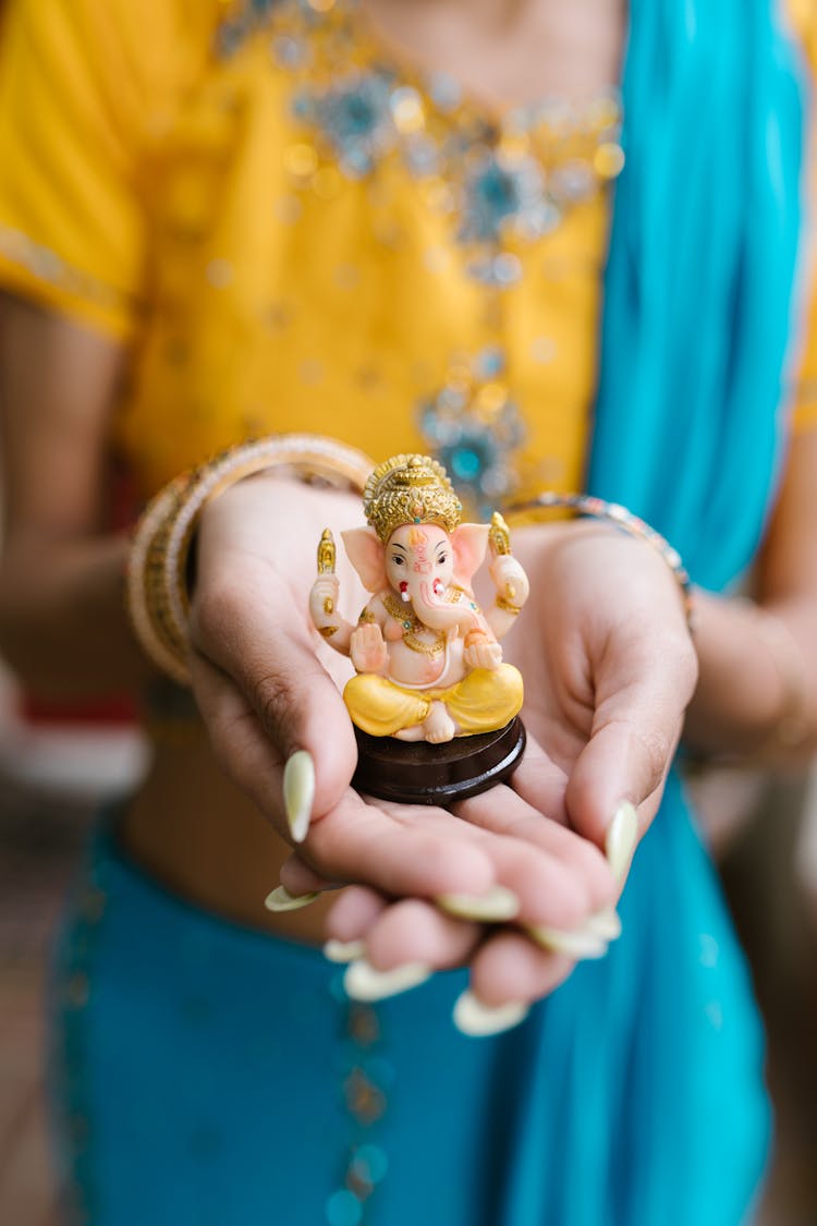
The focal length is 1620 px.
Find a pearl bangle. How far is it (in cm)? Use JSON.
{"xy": [185, 516], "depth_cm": 41.7}
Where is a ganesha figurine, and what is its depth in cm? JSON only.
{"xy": [425, 639], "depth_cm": 38.6}
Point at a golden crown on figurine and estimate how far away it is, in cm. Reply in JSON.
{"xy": [410, 496], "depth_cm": 37.4}
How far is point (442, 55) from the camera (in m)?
0.507
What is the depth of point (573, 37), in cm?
51.1
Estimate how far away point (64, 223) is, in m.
0.512
